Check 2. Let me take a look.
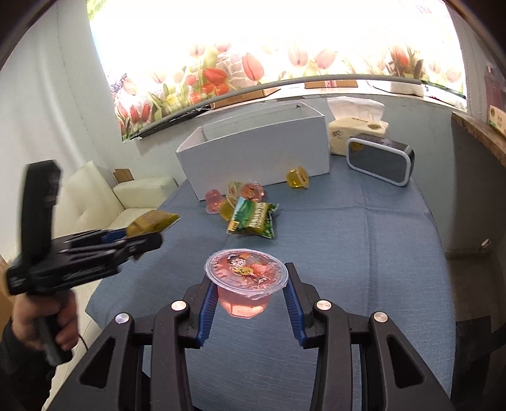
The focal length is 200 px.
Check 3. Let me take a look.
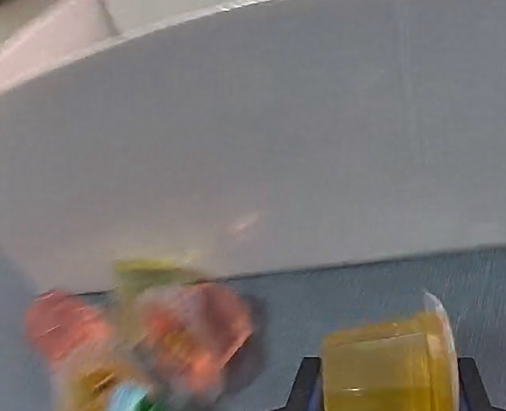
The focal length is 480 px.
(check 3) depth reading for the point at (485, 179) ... 164 mm
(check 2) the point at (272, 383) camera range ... 133 mm
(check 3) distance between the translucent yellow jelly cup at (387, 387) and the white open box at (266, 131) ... 96 mm
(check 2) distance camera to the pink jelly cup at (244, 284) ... 98 mm
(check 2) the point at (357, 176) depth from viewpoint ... 328 mm
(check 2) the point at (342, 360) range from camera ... 45 mm
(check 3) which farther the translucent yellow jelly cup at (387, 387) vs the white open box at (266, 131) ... The white open box
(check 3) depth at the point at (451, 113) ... 149 mm
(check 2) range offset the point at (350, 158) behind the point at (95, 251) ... 214 mm
